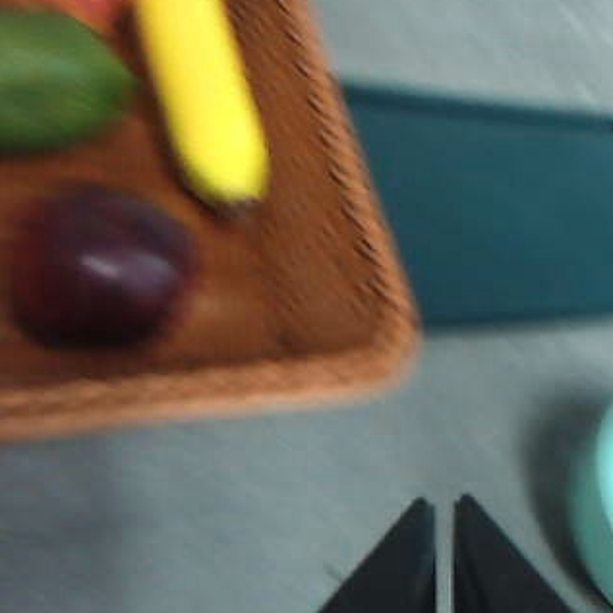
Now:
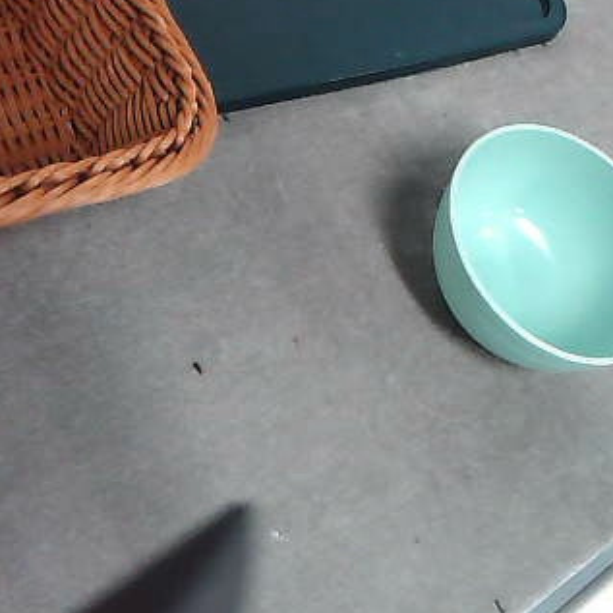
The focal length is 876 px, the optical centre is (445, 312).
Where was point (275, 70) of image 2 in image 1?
[450, 303]
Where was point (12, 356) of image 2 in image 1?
[179, 531]
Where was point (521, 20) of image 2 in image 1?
out of view
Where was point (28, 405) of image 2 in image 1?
[182, 582]
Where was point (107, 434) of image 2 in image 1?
out of view
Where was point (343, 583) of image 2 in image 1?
out of view
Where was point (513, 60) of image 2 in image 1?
out of view
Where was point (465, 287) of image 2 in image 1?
[606, 541]
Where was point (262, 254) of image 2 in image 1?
[412, 471]
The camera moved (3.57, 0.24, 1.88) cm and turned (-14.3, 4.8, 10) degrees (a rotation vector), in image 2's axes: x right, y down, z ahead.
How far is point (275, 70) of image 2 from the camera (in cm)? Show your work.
Same point in image 1: (450, 303)
Lens distortion: small
With the camera's turn undone = (450, 303) rotated by (14.3, -4.8, -10) degrees = (354, 86)
Parallax in x = 354 − 275 = 79 px
Pixels from centre = 354 − 445 = -91 px
Depth = (focal length × move right − pixels from centre × move ahead) / parallax = (876 × 3.57 − (-91) × 1.88) / 79 = (3127.32 − (-171.08)) / 79 = 3298.4 / 79 = 41.8 cm
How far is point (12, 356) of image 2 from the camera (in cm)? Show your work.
Same point in image 1: (179, 531)
Lens distortion: small
With the camera's turn undone = (179, 531) rotated by (14.3, -4.8, -10) degrees = (131, 360)
Parallax in x = 131 − 12 = 119 px
Pixels from centre = 131 − 445 = -314 px
Depth = (focal length × move right − pixels from centre × move ahead) / parallax = (876 × 3.57 − (-314) × 1.88) / 119 = (3127.32 − (-590.32)) / 119 = 3717.64 / 119 = 31.2 cm
